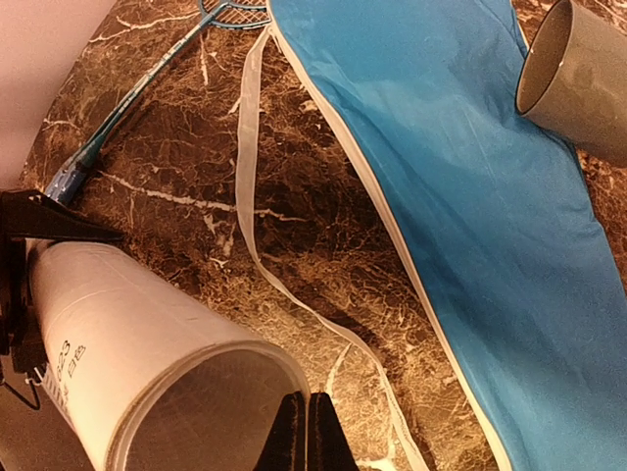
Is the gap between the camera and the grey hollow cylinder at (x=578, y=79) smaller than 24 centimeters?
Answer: yes
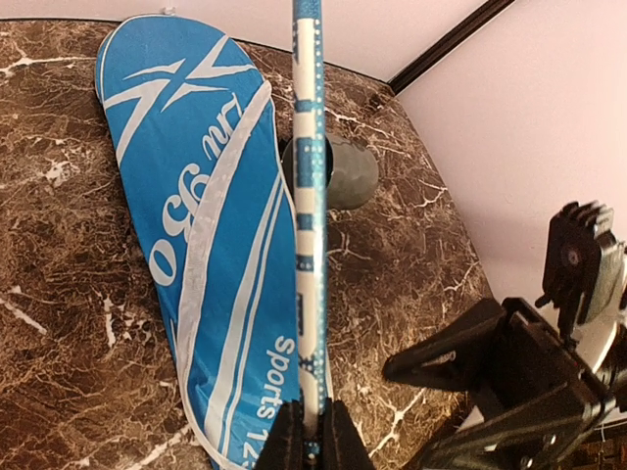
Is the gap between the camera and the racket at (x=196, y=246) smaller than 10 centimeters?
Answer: no
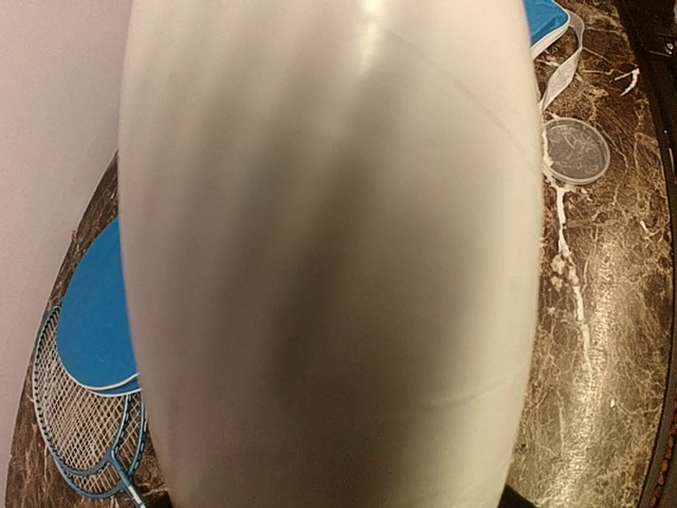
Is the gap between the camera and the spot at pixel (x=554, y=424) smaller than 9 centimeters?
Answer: no
